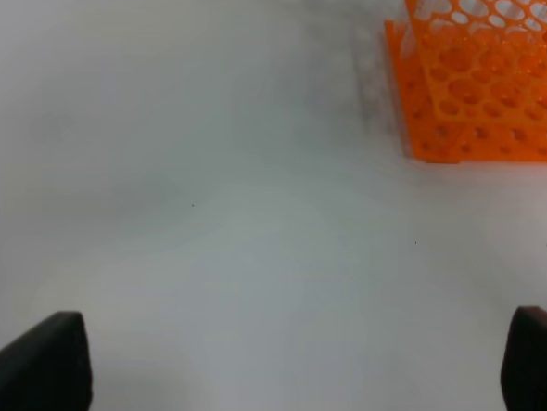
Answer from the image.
- viewer distance to pixel (411,70): 19.9 in
- pixel (216,217) camera range: 16.6 in
- depth order pixel (464,384) vs pixel (506,118) - farther: Pixel (506,118)
- pixel (308,390) distance from lens: 14.4 in
- pixel (216,217) / pixel (506,118) distance: 9.9 in
- pixel (172,160) ↔ pixel (126,160) distance: 1.4 in
- straight-line distance pixel (411,70) to pixel (464,384): 10.7 in
